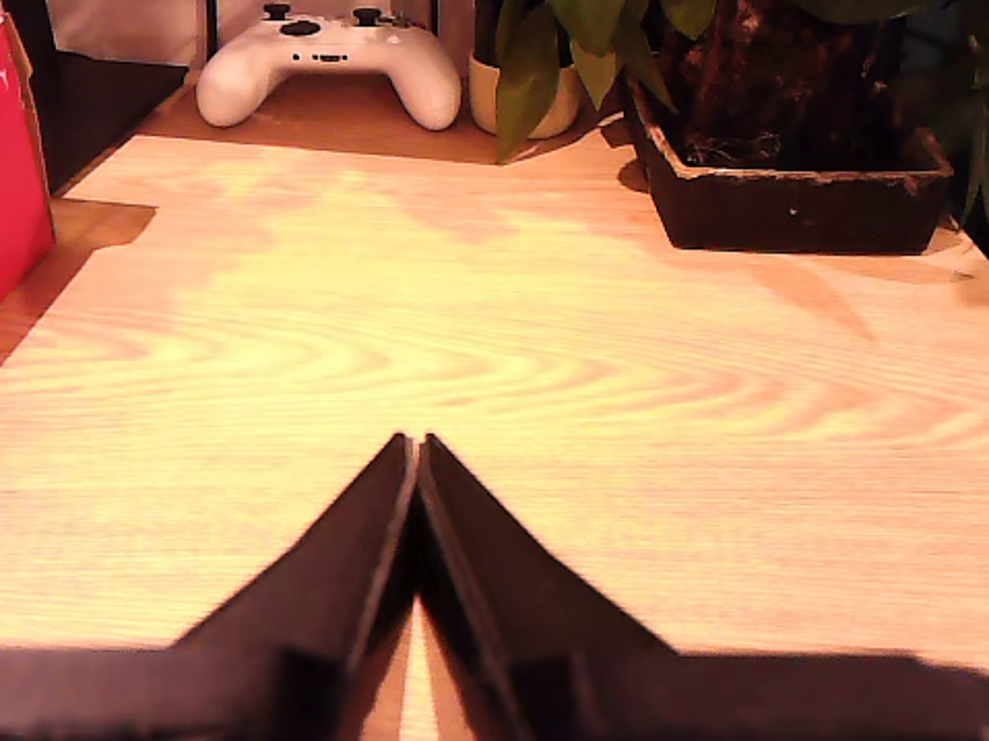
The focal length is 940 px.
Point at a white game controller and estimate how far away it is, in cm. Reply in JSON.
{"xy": [285, 46], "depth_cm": 57.5}
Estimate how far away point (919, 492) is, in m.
0.314
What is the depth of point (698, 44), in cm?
46.2
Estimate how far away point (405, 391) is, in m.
0.360
